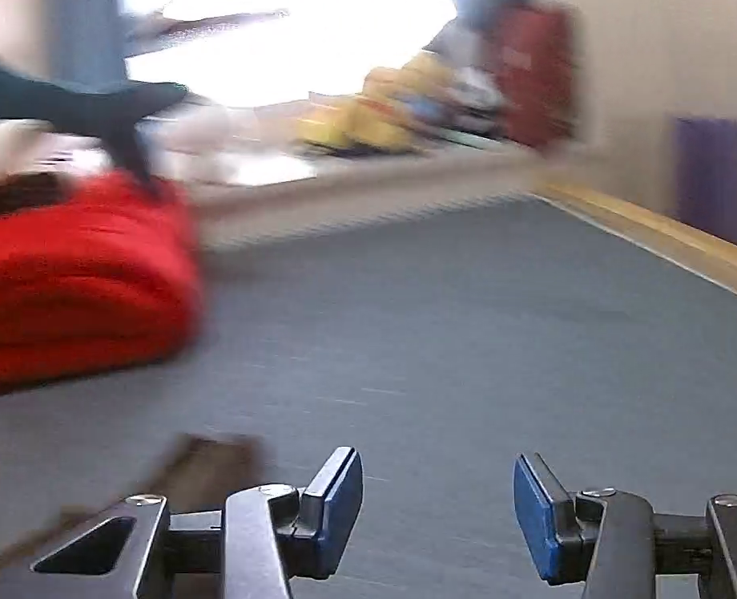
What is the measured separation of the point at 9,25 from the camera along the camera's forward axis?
1286 millimetres

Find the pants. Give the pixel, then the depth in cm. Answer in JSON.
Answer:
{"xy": [203, 463], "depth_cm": 52.3}

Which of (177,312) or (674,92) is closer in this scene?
(177,312)

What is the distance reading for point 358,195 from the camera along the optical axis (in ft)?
4.583

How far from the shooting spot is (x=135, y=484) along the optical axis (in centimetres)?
57.7

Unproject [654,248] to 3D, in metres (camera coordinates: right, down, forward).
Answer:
(0.515, -0.097, 0.998)

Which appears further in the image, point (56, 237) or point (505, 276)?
point (505, 276)

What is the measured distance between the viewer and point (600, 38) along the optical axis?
1.368 metres

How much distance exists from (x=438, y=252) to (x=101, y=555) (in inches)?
43.03

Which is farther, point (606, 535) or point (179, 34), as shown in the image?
point (179, 34)

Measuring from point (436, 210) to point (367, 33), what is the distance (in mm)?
752

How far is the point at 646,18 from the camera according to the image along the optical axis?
136.1cm

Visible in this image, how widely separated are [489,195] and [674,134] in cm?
48.3

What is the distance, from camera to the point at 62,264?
2.481 feet

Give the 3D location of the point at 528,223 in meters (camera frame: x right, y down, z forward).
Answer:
(0.345, -0.168, 1.270)

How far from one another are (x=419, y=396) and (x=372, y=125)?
0.998 metres

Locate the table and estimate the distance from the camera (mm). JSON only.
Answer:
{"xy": [525, 346], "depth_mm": 748}

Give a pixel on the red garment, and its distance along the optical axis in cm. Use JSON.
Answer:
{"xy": [37, 298], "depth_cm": 75.7}

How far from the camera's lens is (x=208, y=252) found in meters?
1.336

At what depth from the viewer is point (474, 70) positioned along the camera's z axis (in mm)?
1558
